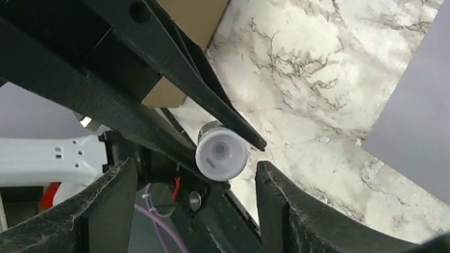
From the image, the width of the small white cap located at <220, 149> is estimated at 21 mm.
